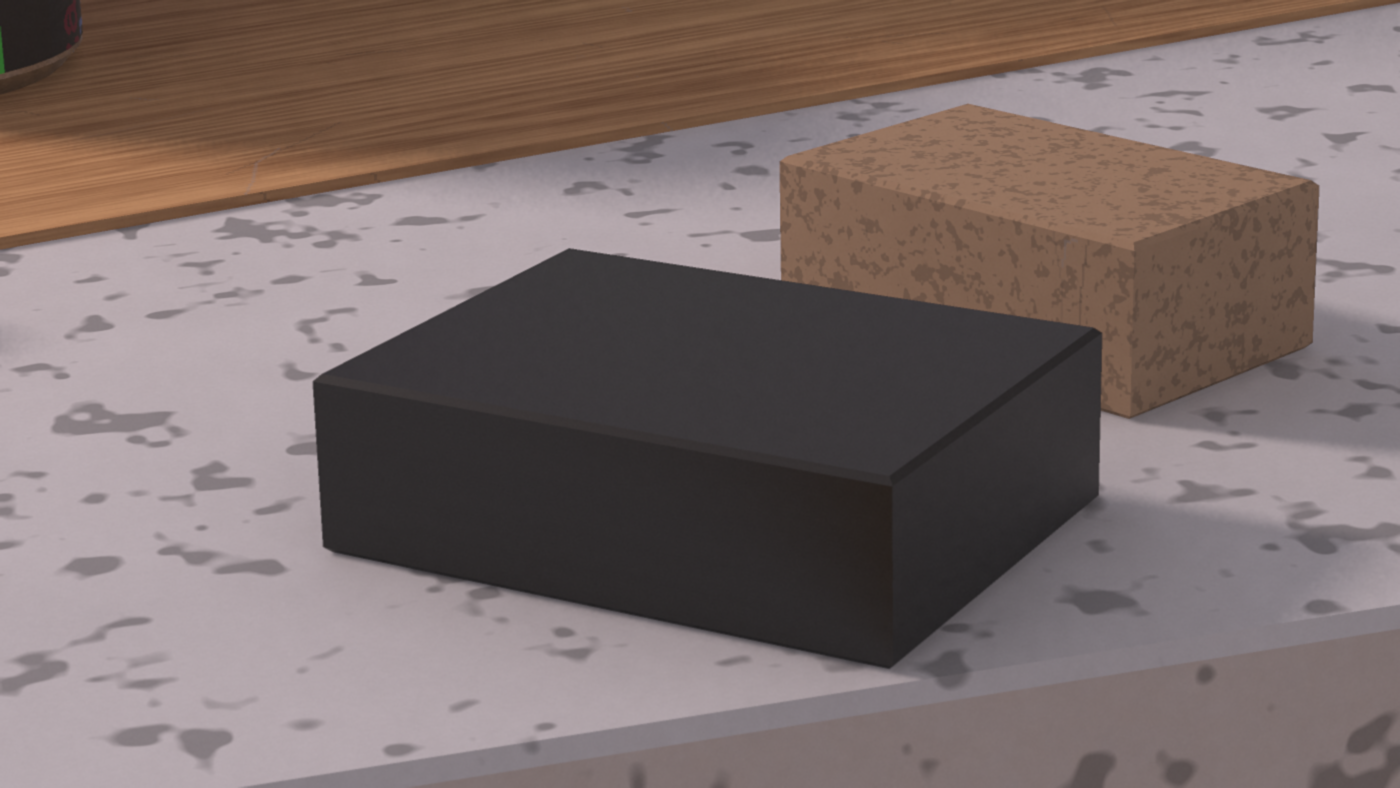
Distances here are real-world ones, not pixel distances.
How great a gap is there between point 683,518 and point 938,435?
0.030m

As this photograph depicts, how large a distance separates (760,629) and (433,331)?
6.2 cm

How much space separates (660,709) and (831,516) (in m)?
0.028

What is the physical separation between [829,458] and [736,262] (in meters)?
0.145

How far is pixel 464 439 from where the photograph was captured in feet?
1.239

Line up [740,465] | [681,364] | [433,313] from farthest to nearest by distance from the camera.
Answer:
[433,313], [681,364], [740,465]

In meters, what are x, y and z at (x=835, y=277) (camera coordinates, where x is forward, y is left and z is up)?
(0.463, -0.019, 0.016)

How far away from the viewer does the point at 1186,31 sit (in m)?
0.624

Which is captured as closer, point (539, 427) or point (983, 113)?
point (539, 427)

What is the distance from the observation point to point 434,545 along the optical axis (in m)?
0.385

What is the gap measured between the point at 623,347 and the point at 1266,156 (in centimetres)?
18.9

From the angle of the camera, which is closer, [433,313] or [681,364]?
[681,364]

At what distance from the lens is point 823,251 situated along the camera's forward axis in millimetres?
464

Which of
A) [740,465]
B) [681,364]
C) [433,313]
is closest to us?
[740,465]

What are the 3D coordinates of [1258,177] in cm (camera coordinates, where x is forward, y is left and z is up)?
(45.0, -7.6, 2.9)

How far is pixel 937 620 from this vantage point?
0.367 meters

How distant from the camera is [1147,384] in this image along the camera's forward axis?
1.415 ft

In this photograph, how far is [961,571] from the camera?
1.216 ft

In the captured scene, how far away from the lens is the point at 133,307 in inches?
19.07

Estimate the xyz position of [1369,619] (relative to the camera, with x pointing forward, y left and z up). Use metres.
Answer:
(0.371, -0.075, -0.025)

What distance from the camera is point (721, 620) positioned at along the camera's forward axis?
1.206 ft

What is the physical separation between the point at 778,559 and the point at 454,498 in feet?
0.139

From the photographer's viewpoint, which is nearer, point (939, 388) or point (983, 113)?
point (939, 388)
